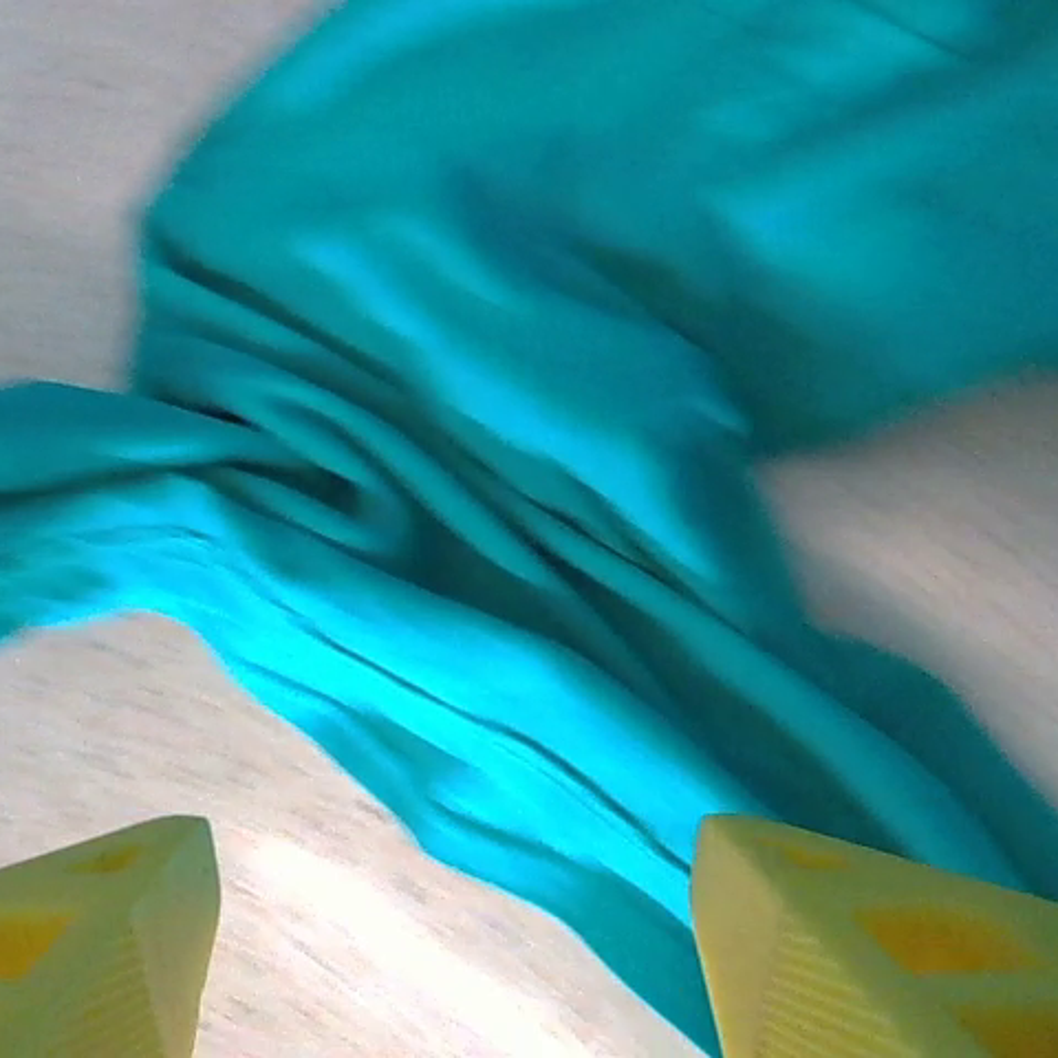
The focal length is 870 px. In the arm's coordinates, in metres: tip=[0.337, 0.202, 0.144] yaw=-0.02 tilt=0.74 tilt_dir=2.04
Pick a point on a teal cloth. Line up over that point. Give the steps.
Teal cloth: pixel (508, 270)
Going straight down, the gripper lands at: (625, 783)
Error right in the picture ≈ -0.019 m
Error up in the picture ≈ 0.112 m
Picture right, in the arm's axes = (cos(yaw), sin(yaw)) = (cos(-0.02), sin(-0.02)) = (1.000, -0.020)
Picture up, in the arm's axes = (-sin(yaw), cos(yaw)) = (0.020, 1.000)
Move = error right * picture right + error up * picture up = -0.019 * (1.000, -0.020) + 0.112 * (0.020, 1.000) = (-0.017, 0.112) m
Target = tip + move = (0.337, 0.202) + (-0.017, 0.112) = (0.320, 0.314) m
Length of the move = sqrt((-0.017)^2 + 0.112^2) = 0.113 m
Already lined up (within 0.02 m)? 0.113 >= 0.02, so no
